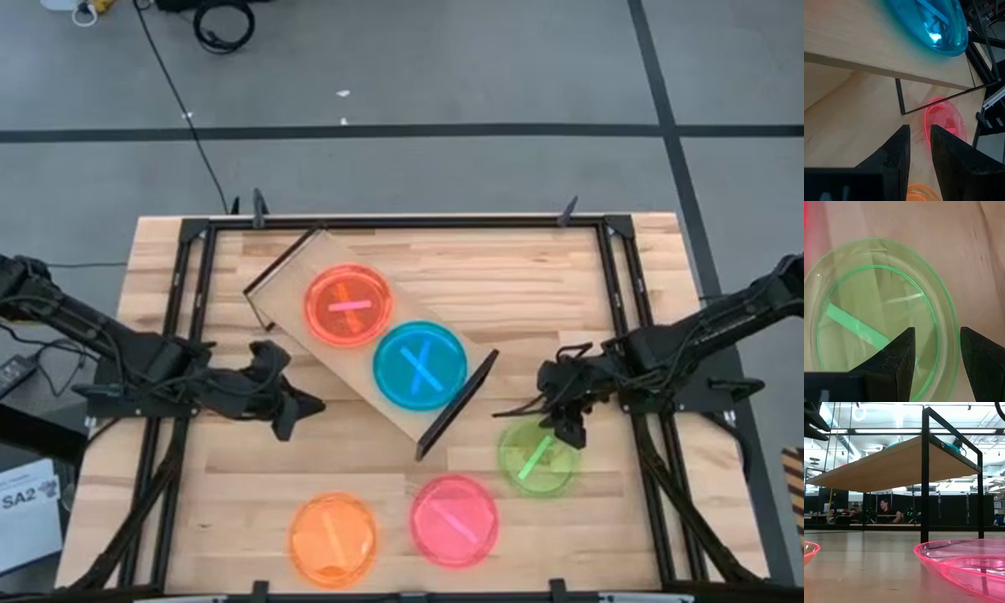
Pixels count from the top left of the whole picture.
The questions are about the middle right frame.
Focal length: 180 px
Robot, how far are your fingertips from the green plate at pixel (874, 313)? Use cm. Leave out the unit. Answer: 6.6
